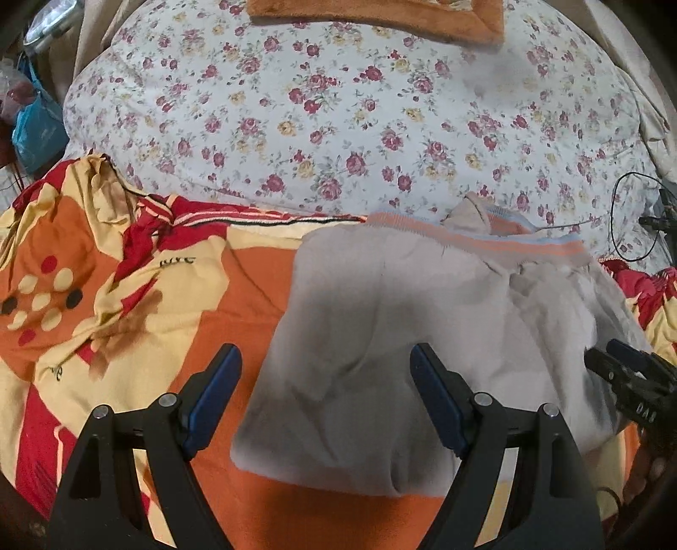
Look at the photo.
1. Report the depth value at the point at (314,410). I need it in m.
0.140 m.
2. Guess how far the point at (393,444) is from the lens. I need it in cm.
12.9 cm.
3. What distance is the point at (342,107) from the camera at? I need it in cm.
29.9 cm.
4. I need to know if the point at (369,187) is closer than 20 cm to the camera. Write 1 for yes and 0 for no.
0
